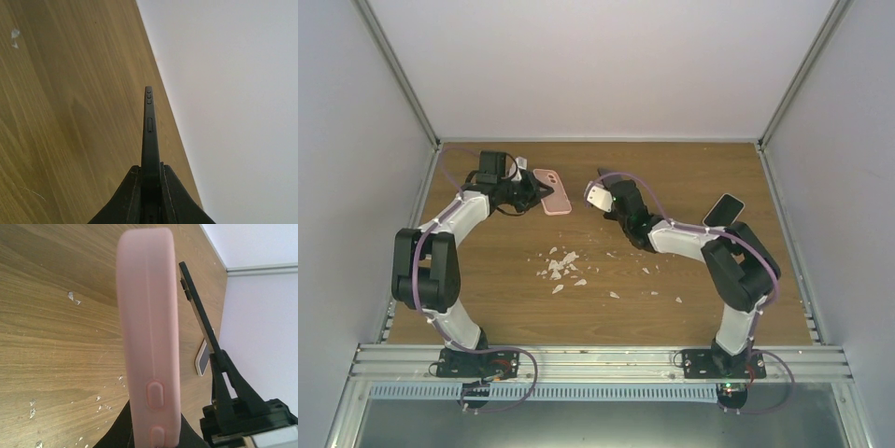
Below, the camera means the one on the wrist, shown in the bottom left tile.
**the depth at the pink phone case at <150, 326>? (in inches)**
1.8

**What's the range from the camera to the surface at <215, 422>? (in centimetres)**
23.0

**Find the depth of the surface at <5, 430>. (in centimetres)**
16.7

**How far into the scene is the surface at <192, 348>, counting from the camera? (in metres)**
0.513

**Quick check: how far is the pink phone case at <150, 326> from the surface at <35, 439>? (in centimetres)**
21.6

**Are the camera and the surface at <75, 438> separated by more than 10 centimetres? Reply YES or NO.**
YES

